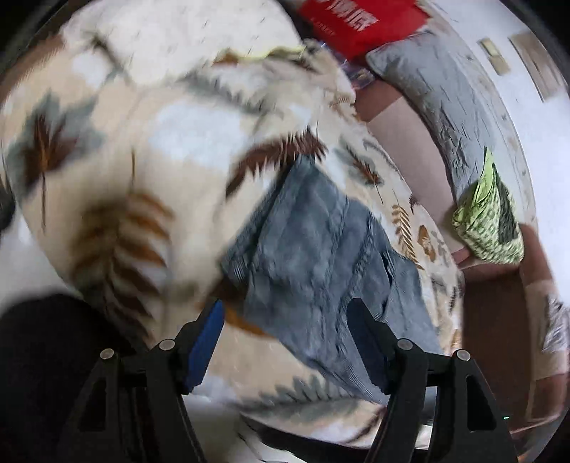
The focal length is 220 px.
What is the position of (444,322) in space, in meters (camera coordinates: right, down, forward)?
(0.394, 0.191, 0.408)

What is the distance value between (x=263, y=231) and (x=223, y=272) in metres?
0.042

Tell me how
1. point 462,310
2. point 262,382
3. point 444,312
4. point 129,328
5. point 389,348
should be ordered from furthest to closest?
point 462,310 > point 444,312 > point 262,382 > point 129,328 > point 389,348

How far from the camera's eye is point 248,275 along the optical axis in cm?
14.7

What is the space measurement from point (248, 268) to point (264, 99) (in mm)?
212

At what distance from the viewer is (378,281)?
208 millimetres

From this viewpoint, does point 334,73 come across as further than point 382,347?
Yes

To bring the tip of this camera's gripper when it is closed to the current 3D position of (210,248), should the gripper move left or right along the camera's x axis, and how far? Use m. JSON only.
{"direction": "left", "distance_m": 0.053}

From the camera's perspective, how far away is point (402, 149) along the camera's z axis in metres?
0.569

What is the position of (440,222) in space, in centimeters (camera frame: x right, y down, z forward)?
(57.0, -8.1, 65.1)

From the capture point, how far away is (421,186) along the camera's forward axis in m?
0.610

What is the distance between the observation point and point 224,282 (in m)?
0.153

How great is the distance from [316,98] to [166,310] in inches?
12.79

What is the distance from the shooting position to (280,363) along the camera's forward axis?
0.532 feet

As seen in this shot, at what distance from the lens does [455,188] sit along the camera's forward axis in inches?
22.10

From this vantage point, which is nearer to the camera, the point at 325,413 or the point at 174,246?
the point at 174,246

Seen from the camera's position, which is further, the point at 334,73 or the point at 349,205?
the point at 334,73

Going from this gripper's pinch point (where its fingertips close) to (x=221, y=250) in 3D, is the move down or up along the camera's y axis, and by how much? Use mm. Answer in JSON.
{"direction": "up", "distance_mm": 31}

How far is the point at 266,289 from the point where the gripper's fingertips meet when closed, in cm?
2.0

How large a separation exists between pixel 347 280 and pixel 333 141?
0.865 feet

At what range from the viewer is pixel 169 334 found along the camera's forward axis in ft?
0.406

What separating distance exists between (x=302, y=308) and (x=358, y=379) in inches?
3.51

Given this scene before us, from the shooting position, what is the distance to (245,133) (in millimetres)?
202

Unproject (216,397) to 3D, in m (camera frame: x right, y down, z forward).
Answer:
(-0.052, 0.117, 0.133)

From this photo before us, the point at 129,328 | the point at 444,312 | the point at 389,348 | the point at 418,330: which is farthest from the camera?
the point at 444,312

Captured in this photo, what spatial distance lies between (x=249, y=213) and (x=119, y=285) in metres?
0.115

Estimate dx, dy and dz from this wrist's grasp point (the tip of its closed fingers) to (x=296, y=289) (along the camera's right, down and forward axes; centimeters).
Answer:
(0.9, -0.2, 2.5)
